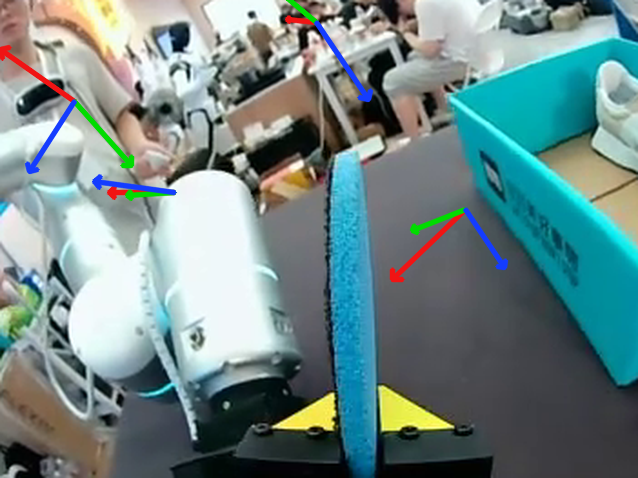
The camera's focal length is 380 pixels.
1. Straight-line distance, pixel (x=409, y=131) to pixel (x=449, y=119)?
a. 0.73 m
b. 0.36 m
b
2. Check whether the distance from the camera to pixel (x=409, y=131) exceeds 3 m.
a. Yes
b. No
b
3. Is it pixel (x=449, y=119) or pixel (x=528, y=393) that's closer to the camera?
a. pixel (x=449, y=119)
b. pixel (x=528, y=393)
b
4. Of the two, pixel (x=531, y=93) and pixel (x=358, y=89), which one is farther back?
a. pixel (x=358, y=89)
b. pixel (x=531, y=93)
a
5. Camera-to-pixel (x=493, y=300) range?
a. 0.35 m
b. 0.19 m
a
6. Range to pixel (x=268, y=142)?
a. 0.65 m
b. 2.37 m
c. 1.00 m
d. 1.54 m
b
